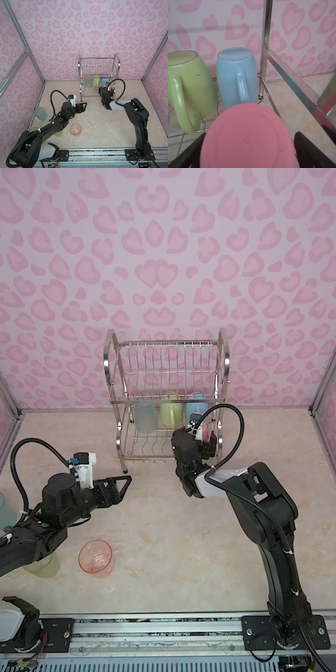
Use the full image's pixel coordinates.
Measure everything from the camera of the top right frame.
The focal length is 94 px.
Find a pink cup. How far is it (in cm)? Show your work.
Location: (247, 138)
Endpoints: (205, 135), (290, 135)
Size in pixels = 290 − 205 = 85 px
Real size ≈ 5.6 cm
Distance = focal length × real size ÷ size in pixels = 94 × 5.6 ÷ 85 = 6.2 cm
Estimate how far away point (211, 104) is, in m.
0.182
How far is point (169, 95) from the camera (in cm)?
14.1
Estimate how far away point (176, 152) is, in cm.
18.8
